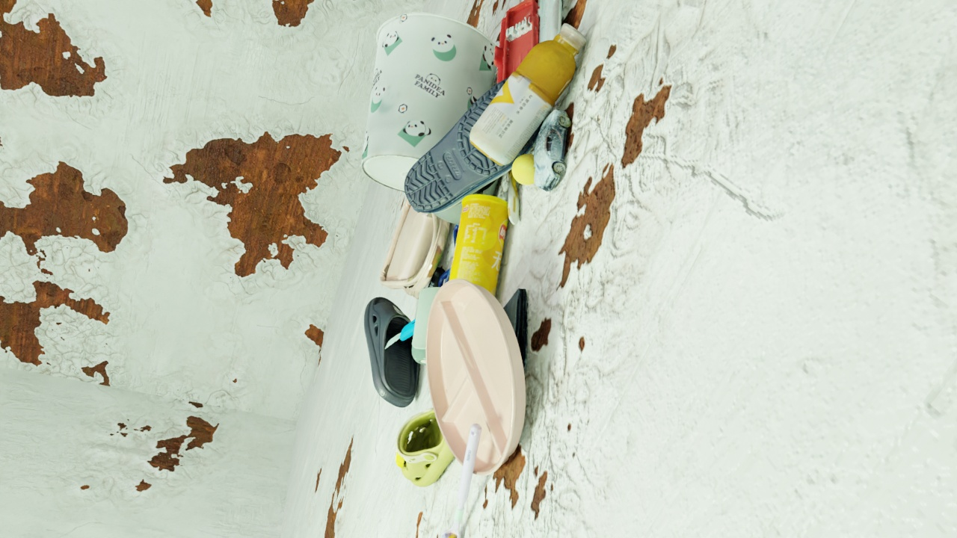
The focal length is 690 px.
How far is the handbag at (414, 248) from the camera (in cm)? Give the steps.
Edges: (428, 214), (401, 289)
True size across the view ≈ 14.7 cm
Size in pixels = √((428 − 401)² + (289 − 214)²) = 80 px
Distance = focal length × true size / size in pixels = 690 × 14.7 / 80 = 126.8 cm
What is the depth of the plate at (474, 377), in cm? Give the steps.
Edges: (460, 279), (490, 473)
True size across the view ≈ 23.2 cm
Size in pixels = √((490 − 460)² + (473 − 279)²) = 196 px
Distance = focal length × true size / size in pixels = 690 × 23.2 / 196 = 81.7 cm
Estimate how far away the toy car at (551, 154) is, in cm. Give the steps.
Edges: (555, 109), (546, 191)
True size across the view ≈ 10.2 cm
Size in pixels = √((555 − 546)² + (191 − 109)²) = 82 px
Distance = focal length × true size / size in pixels = 690 × 10.2 / 82 = 85.8 cm
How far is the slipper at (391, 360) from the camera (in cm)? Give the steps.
Edges: (383, 297), (401, 407)
True size across the view ≈ 21.0 cm
Size in pixels = √((401 − 383)² + (407 − 297)²) = 111 px
Distance = focal length × true size / size in pixels = 690 × 21.0 / 111 = 130.5 cm
